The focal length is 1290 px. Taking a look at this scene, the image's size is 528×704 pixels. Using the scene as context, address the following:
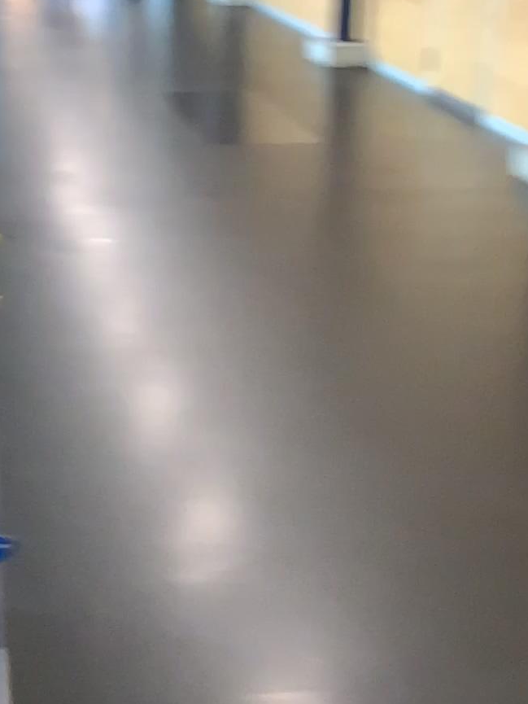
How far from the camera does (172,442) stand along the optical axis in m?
3.66

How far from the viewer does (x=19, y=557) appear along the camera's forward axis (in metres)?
3.00

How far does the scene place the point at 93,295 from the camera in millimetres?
4749

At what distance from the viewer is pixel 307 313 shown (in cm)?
463

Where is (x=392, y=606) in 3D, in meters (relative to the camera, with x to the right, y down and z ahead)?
(0.29, 0.57, 2.91)

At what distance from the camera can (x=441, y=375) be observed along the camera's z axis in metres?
4.16

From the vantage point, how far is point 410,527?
3255 mm

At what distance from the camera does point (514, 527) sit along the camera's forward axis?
10.7ft

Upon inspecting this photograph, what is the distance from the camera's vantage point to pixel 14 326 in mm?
4408

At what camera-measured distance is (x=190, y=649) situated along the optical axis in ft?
8.93

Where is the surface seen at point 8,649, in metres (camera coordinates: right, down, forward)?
(-0.52, 0.60, 2.61)
